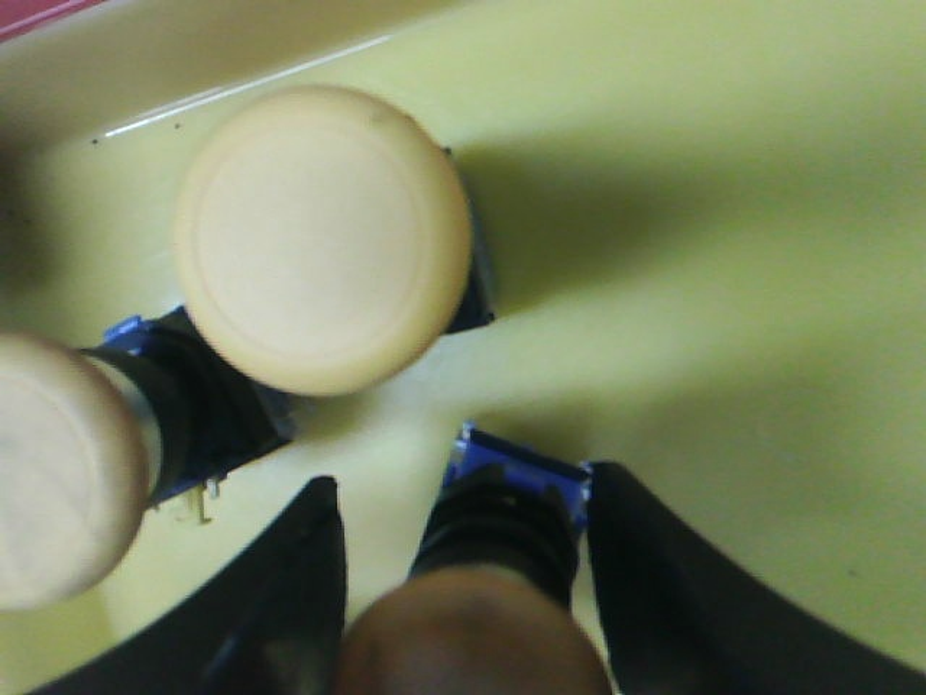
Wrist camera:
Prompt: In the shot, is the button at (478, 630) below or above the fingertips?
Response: below

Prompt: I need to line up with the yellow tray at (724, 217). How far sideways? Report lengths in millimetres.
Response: right 55 mm

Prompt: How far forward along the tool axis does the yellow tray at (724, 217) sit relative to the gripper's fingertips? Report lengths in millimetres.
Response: 59 mm

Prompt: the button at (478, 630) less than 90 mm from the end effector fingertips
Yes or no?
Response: yes

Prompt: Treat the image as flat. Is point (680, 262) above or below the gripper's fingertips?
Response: above

